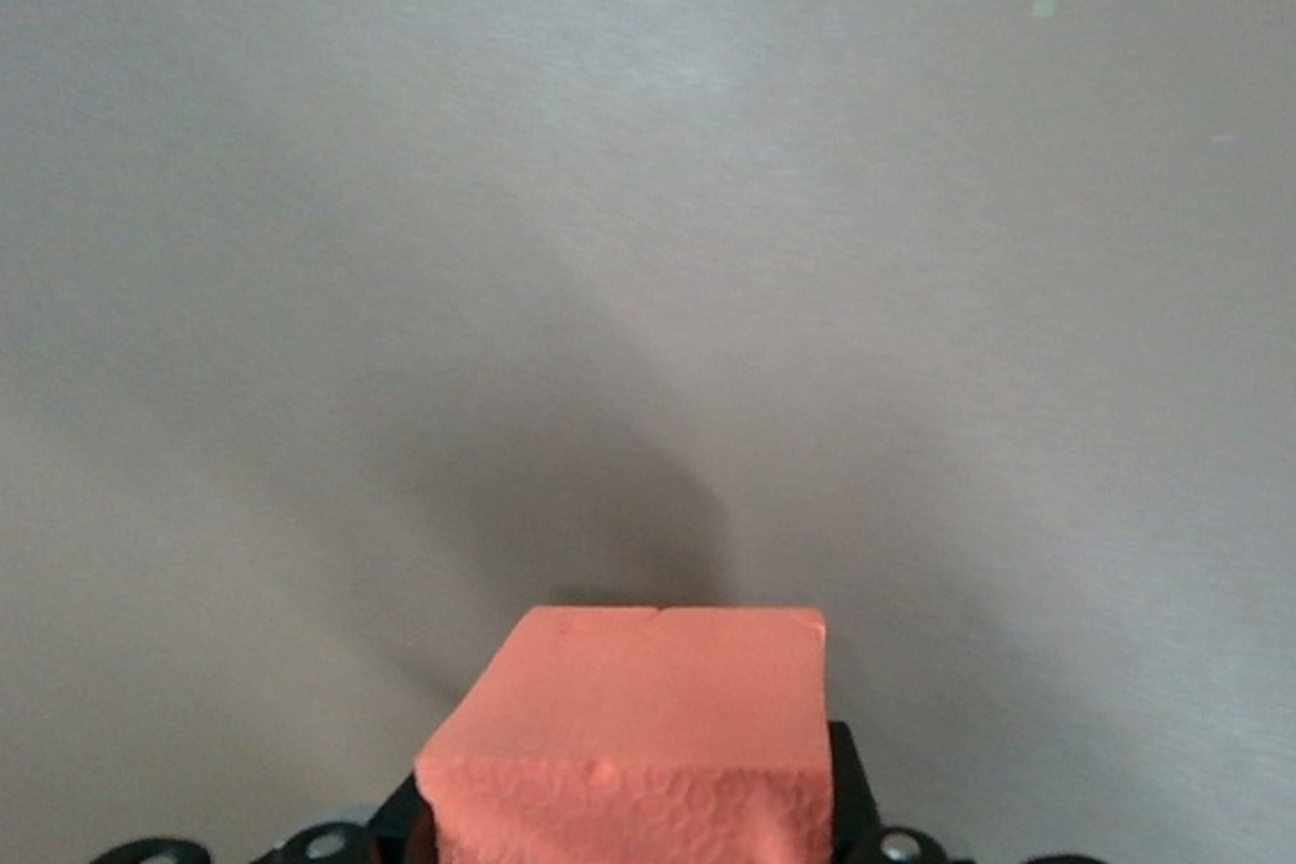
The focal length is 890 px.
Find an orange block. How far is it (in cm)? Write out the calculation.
Pixel: (629, 789)
Edge pixels: (428, 801), (830, 801)
Apparent span = 830 − 428 = 402 px
Actual span ≈ 5.7 cm
Depth = focal length × actual span / apparent span = 890 × 5.7 / 402 = 12.6 cm
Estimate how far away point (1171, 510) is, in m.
0.205
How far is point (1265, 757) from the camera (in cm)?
21.4
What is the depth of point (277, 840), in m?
0.225
